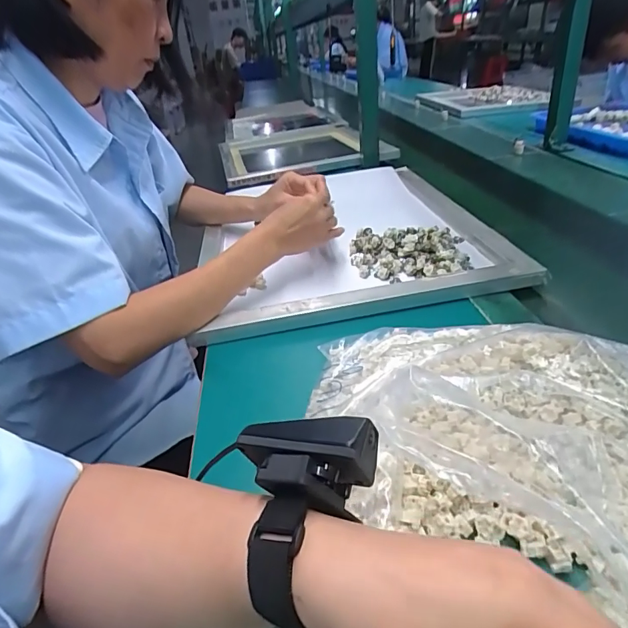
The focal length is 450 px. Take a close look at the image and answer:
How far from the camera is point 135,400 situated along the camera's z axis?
0.637 m

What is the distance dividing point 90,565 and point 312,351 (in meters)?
0.311

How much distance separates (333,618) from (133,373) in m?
0.539

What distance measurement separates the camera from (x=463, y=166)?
3.335ft

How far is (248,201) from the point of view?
2.370 feet

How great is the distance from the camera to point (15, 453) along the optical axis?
27.8 cm

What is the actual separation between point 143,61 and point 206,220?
278 mm

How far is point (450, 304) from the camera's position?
51.9 centimetres

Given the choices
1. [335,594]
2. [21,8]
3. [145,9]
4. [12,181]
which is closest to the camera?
[335,594]

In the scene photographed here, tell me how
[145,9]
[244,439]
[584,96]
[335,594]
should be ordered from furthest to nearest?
[584,96]
[145,9]
[244,439]
[335,594]

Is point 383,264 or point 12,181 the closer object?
point 12,181

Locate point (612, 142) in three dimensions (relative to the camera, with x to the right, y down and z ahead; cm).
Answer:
(62.0, -35.6, 93.1)

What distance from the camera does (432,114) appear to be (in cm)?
170.4

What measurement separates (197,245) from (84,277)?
0.409 meters

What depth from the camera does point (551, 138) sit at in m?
1.009

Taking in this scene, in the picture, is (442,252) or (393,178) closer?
(442,252)

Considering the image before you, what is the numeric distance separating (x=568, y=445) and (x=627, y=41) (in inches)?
49.63

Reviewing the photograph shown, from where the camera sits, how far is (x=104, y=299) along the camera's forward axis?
0.442 m

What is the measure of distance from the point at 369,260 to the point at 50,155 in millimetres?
393

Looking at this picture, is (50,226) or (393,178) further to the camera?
(393,178)

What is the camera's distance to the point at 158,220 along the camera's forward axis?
65.6cm

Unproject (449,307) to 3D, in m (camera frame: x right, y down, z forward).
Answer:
(0.158, -0.007, 0.521)

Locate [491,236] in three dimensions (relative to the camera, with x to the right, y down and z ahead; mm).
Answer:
(240, -104, 607)
